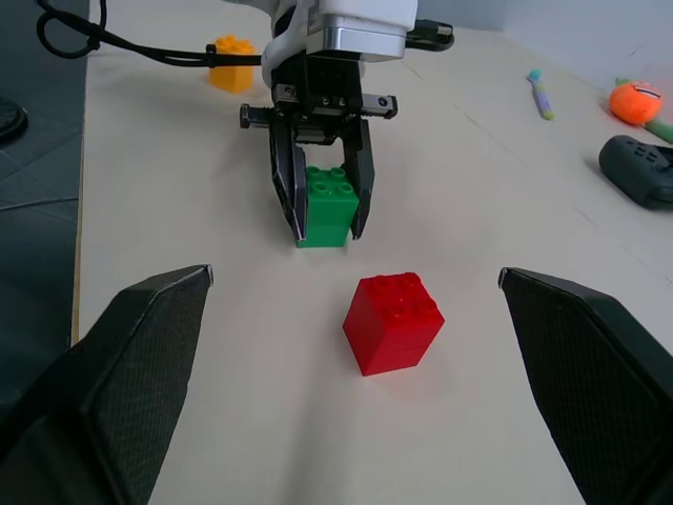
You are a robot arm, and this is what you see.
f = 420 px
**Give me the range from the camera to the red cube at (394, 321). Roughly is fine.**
about 0.17 meters

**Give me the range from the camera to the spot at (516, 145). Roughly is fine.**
about 0.45 meters

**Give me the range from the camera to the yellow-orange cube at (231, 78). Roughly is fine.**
about 0.37 meters

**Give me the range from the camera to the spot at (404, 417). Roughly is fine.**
about 0.19 meters

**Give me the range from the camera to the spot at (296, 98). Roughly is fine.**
about 0.24 meters

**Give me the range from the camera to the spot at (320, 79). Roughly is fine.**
about 0.23 meters

